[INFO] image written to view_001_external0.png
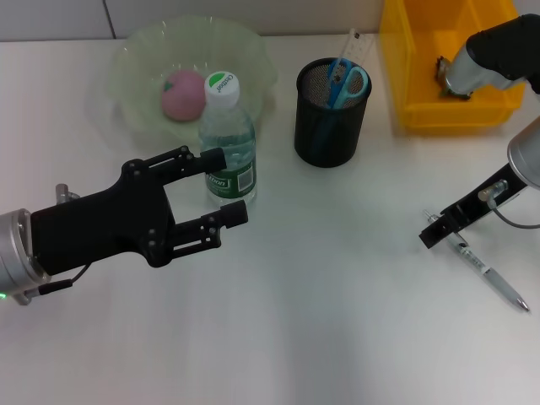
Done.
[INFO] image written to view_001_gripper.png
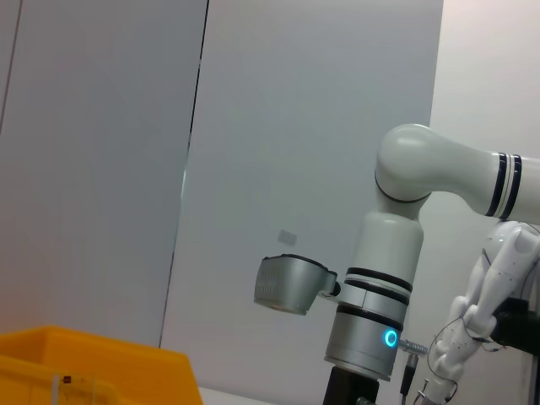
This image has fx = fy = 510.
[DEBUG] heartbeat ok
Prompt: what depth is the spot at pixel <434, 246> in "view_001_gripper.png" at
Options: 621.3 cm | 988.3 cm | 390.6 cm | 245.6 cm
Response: 245.6 cm

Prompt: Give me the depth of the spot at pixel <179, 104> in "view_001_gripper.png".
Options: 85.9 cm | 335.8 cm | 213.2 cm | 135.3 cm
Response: 85.9 cm

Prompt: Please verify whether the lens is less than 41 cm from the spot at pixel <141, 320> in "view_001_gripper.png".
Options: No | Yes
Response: No

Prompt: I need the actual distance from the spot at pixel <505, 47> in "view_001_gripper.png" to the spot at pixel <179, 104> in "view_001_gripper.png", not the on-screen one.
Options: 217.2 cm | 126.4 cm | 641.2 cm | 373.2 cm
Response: 217.2 cm

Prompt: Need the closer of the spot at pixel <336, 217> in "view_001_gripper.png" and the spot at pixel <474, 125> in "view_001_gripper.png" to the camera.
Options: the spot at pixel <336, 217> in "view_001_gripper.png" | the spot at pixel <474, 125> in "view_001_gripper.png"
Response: the spot at pixel <336, 217> in "view_001_gripper.png"

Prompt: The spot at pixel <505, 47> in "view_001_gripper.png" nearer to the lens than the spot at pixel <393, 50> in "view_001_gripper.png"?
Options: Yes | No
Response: No

